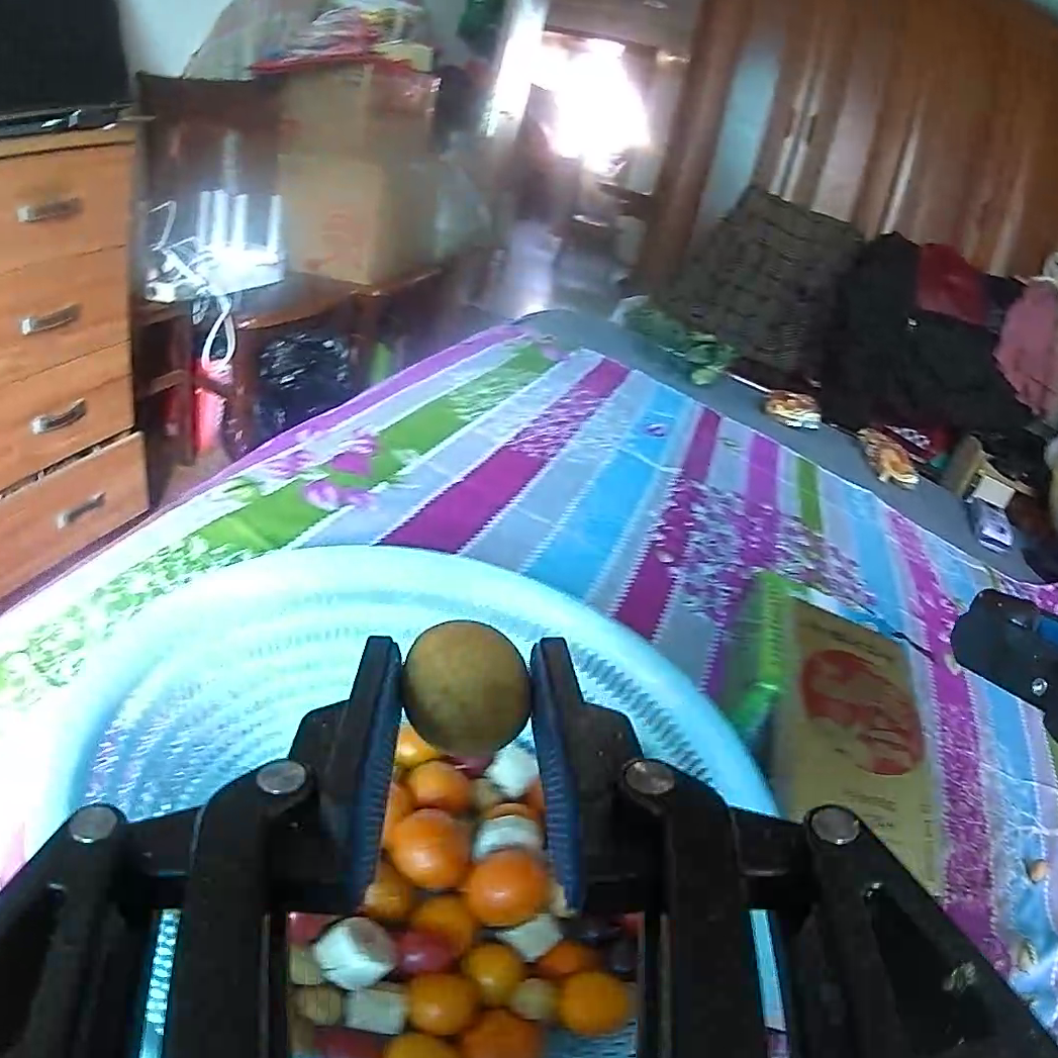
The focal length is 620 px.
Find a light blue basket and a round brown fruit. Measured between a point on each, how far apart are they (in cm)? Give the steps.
Light blue basket: pixel (184, 678), depth ≈ 28.1 cm
Round brown fruit: pixel (467, 700), depth ≈ 10.8 cm
Gap in the image plane ≈ 14.6 cm
Depth gap = 28.1 − 10.8 = 17.3 cm
Total distance = √(gap in the image plane² + depth gap²) = √(14.6² + 17.3²) = 22.6 cm
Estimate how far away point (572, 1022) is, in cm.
20.7
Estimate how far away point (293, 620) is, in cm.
33.2
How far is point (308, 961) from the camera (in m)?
0.212
